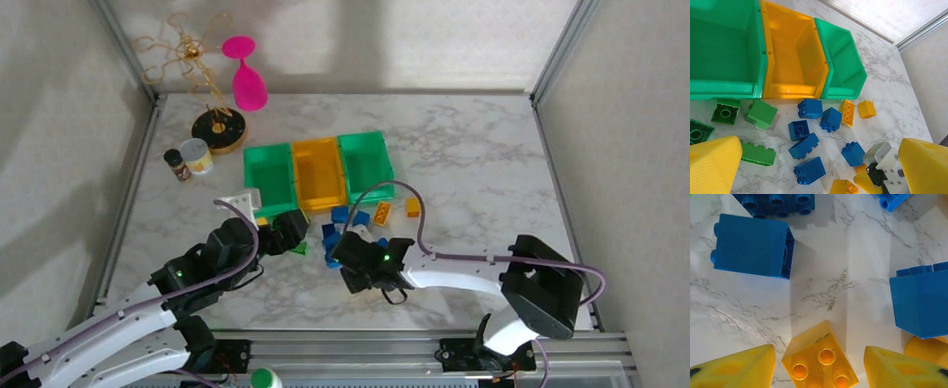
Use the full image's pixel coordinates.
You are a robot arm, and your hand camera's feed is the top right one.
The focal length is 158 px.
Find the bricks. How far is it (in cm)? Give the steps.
Position in the image: (810, 108)
Edges: (798, 108), (822, 108)
Apparent span = 822 − 798 = 24 px
Physical span ≈ 5.0 cm
Distance from the camera = focal length × physical span ÷ apparent span = 158 × 5.0 ÷ 24 = 32.9 cm
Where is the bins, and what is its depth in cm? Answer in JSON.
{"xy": [811, 50], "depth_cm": 34.7}
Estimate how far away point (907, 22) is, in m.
0.722
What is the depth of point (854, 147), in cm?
33.3
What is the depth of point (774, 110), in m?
0.267
